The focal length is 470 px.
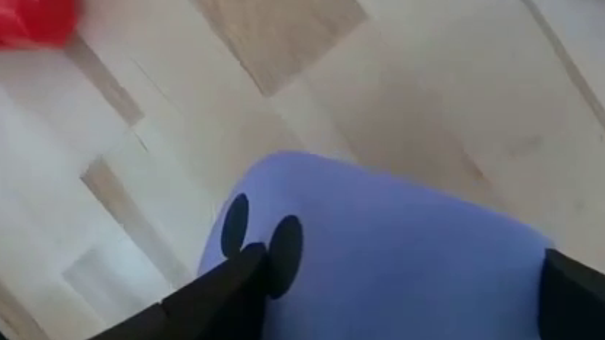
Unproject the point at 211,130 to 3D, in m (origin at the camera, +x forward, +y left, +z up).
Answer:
(0.183, 0.033, 0.015)

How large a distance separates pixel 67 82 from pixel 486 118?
0.158 metres

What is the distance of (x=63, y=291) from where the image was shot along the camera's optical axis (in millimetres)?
227

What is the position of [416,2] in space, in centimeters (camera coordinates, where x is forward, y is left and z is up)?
(14.9, -3.7, 5.4)

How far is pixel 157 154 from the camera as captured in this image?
192mm

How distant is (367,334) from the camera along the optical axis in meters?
0.084

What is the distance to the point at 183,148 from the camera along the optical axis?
0.189m

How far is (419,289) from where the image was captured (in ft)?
0.282

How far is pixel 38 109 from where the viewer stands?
0.202 metres

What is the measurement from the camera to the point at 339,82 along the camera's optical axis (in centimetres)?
16.4

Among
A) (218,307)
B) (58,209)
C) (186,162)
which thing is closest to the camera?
(218,307)

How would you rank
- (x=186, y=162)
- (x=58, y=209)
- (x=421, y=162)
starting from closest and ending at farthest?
(x=421, y=162)
(x=186, y=162)
(x=58, y=209)

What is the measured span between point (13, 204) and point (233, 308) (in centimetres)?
18.1

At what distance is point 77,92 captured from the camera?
7.67 inches

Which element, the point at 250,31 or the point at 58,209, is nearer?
the point at 250,31

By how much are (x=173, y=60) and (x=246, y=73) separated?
2.8 cm

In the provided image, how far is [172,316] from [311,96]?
0.110 m

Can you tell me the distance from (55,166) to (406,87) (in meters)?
0.148

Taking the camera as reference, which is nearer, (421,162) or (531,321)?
(531,321)

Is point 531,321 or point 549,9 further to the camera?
point 549,9

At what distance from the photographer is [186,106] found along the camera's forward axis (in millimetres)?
183

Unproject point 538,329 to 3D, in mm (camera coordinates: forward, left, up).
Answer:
(92, -49, -33)
